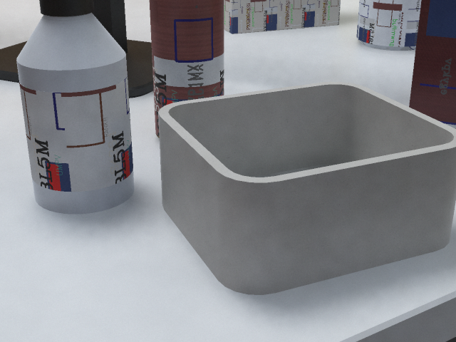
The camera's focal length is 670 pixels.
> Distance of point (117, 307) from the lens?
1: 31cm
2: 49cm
1
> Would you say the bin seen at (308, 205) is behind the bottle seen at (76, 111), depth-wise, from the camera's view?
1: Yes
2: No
2
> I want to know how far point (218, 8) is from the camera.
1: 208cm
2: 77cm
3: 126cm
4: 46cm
4
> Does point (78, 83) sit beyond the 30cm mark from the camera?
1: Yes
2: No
1
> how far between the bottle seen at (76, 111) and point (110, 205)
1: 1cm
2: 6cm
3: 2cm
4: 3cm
2
